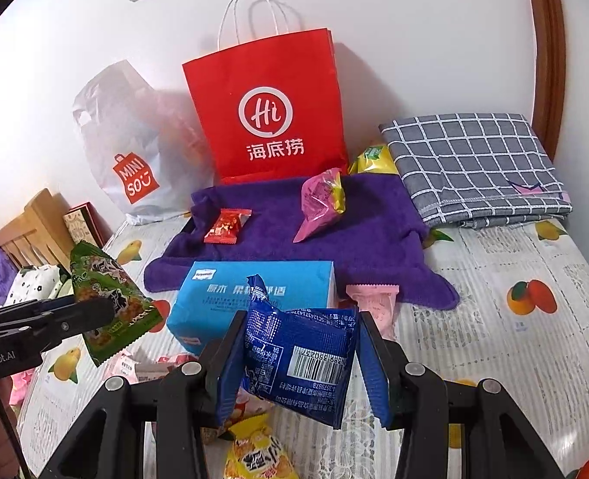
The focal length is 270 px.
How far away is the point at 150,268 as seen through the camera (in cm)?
33.5

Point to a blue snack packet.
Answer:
(302,358)

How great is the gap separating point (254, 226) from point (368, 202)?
18.0cm

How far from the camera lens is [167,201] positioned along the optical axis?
1.525 feet

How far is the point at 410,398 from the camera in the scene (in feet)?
0.210

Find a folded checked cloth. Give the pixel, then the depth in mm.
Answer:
[476, 167], 363 mm

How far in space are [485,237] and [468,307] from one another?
130 millimetres

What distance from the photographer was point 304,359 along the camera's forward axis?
3.75 inches

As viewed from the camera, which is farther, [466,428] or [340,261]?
[340,261]

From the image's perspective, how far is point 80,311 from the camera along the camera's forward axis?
0.384 ft

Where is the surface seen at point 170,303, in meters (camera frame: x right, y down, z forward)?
(-0.167, 0.084, 0.324)

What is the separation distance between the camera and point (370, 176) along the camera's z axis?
1.338ft

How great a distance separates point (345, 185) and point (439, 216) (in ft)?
0.526

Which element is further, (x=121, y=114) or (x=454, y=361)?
(x=121, y=114)

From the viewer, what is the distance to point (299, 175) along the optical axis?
1.453 ft

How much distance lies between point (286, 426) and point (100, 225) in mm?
895

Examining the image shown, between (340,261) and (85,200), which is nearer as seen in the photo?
(340,261)

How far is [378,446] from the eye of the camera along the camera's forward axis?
0.158 metres

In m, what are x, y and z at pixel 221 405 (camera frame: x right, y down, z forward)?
(-0.023, 0.050, 0.068)

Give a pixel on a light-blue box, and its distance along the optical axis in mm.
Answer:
(204, 309), 231 mm
